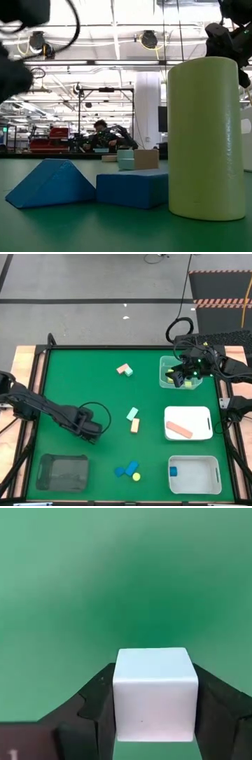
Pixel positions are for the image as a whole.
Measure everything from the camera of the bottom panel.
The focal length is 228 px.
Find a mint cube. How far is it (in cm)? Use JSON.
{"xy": [153, 693], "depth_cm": 8.6}
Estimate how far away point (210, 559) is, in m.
0.12
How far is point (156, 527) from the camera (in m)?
0.12
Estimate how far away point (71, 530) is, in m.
0.12
